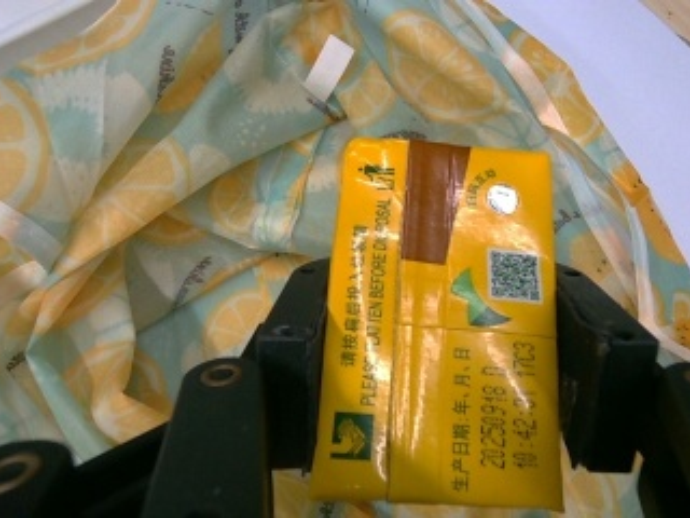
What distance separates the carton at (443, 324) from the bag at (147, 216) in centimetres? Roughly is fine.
10 cm
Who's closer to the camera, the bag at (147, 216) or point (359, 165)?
point (359, 165)
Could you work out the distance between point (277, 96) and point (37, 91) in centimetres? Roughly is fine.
7 cm
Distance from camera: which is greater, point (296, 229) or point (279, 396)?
point (296, 229)
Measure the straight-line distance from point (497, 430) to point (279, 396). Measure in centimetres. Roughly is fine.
4 cm
